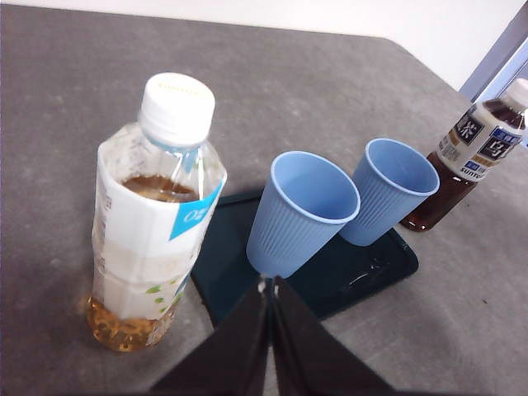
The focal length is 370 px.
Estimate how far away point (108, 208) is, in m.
0.18
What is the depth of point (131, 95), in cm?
49.5
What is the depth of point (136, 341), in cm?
27.2
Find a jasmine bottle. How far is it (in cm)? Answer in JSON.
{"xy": [152, 214], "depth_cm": 17.4}
